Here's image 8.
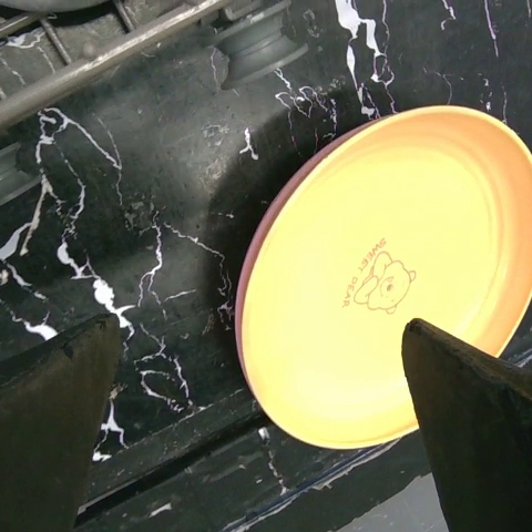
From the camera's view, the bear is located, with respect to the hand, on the right.
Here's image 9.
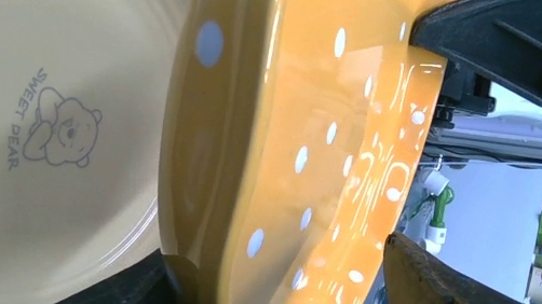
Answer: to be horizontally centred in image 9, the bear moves right.
